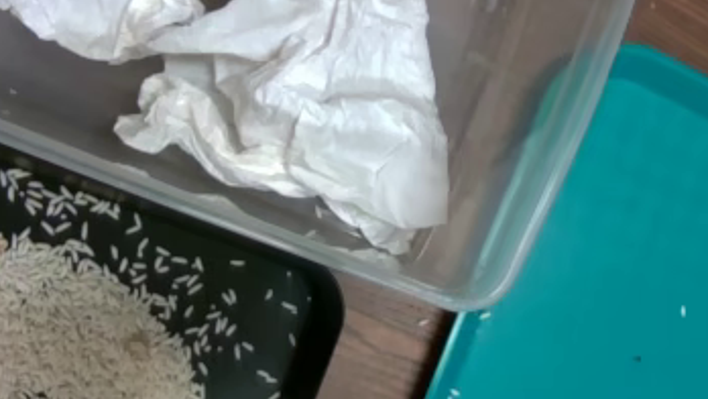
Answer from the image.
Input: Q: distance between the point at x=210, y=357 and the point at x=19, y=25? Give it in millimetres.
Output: 163 mm
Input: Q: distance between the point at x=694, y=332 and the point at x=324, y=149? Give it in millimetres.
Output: 228 mm
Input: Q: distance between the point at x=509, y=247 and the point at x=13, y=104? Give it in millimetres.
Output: 218 mm
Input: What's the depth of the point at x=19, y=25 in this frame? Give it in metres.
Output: 0.30 m
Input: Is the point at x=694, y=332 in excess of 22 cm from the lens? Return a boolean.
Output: true
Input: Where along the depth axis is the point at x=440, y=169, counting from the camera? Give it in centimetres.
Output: 29 cm
